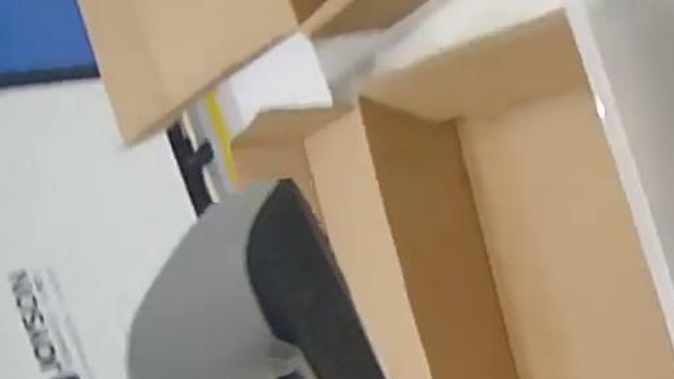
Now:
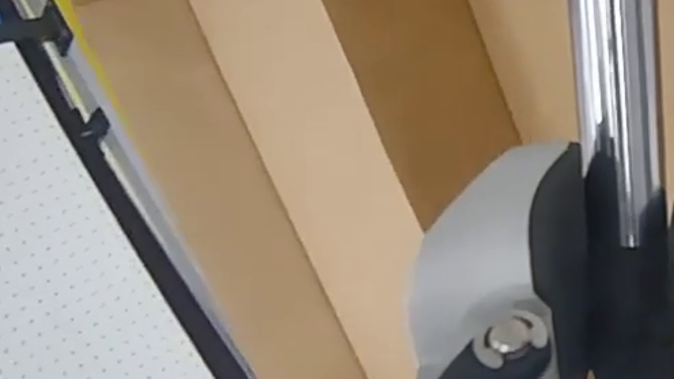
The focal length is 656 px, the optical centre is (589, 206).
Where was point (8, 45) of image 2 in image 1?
hidden
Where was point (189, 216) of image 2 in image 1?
hidden
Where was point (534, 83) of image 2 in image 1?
[510, 271]
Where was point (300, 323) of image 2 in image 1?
out of view
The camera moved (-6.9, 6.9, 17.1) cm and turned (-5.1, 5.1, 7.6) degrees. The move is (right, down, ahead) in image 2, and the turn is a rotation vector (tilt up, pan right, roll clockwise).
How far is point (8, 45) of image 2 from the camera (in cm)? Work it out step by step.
Same point in image 1: hidden, so can't triangulate
Estimated depth: about 163.2 cm
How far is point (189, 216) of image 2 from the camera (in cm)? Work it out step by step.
Same point in image 1: hidden, so can't triangulate
Estimated depth: about 37.3 cm
